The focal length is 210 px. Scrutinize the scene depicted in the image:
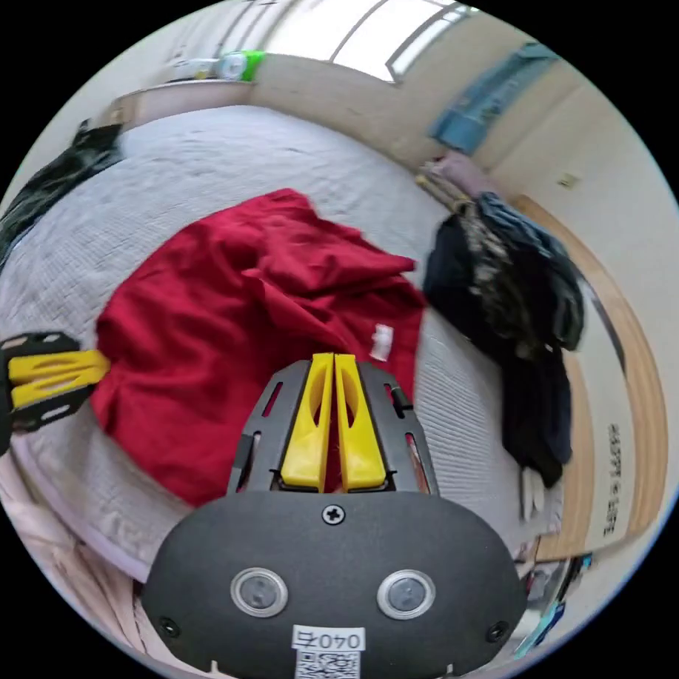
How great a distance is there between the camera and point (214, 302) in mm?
201

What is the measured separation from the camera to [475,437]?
1.014 feet

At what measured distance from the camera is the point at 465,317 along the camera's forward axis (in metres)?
0.402

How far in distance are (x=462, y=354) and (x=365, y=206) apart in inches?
18.89

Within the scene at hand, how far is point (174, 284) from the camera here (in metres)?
0.191

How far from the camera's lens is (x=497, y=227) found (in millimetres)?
348

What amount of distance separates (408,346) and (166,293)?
0.329 metres

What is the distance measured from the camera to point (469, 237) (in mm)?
411

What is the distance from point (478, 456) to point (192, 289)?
51.4cm

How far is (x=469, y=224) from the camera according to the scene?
0.437 meters

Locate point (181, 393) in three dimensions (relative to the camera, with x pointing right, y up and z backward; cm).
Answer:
(-14.3, -4.7, -15.1)

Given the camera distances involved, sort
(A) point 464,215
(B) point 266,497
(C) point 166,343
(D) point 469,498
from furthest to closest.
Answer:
(A) point 464,215
(D) point 469,498
(C) point 166,343
(B) point 266,497

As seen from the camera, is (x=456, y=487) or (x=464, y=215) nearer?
(x=456, y=487)

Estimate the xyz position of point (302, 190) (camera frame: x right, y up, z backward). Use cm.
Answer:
(-9.2, 37.4, -44.3)

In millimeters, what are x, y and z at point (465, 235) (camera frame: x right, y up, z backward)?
(311, 263, -425)

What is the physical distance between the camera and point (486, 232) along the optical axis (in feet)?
1.223

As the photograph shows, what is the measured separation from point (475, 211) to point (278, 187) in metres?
0.510

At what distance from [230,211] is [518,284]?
20.65 inches

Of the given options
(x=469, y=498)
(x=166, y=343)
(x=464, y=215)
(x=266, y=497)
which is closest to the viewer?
(x=266, y=497)

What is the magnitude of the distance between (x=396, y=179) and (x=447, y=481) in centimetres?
127.6

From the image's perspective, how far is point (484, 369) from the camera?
1.369ft

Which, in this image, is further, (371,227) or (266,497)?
(371,227)

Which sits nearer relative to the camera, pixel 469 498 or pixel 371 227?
pixel 469 498
